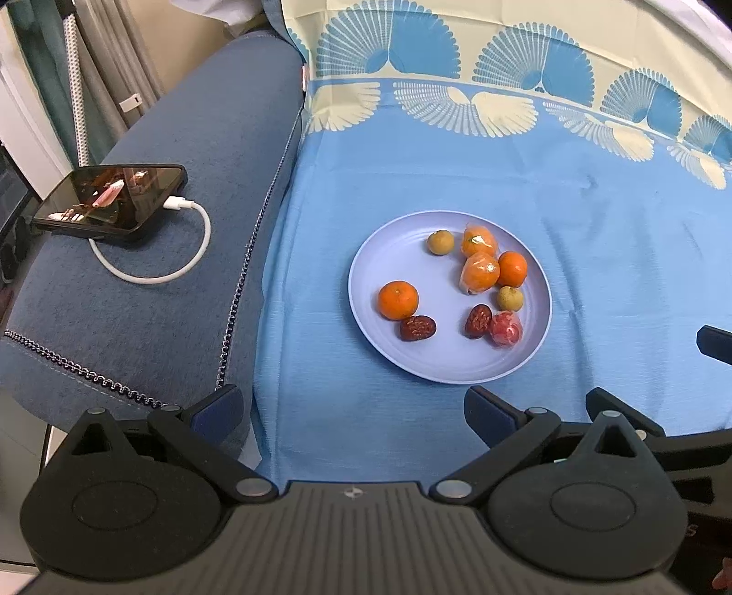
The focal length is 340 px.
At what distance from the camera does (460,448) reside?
0.25 metres

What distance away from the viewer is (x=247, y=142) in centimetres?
32.2

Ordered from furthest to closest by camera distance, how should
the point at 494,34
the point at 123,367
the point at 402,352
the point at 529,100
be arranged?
the point at 529,100 > the point at 494,34 > the point at 402,352 > the point at 123,367

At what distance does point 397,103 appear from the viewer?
1.743 feet

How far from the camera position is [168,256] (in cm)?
21.0

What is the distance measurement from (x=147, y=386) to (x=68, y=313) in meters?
0.08

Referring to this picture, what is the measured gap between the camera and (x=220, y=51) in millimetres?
436

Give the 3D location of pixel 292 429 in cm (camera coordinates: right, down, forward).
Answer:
(-5.4, 10.3, 26.9)

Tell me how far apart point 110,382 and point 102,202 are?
0.14 meters

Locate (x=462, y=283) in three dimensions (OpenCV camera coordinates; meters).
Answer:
(0.102, -0.021, 0.317)

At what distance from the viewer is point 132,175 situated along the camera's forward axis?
0.713 feet

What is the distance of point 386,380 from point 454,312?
0.09 m

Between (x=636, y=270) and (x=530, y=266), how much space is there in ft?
0.57

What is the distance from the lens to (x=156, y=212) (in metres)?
0.20

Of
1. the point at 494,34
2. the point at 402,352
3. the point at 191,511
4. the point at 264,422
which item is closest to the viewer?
the point at 191,511

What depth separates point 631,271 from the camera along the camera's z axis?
32.1cm

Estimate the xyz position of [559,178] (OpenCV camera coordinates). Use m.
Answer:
(0.299, -0.187, 0.412)

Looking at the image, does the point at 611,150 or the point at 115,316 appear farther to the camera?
the point at 611,150

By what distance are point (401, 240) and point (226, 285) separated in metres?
0.19

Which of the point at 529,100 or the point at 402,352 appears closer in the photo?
the point at 402,352

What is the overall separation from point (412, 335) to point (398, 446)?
0.315 ft

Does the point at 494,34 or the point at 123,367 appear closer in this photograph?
the point at 123,367

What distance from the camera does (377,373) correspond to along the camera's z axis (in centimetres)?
29.2
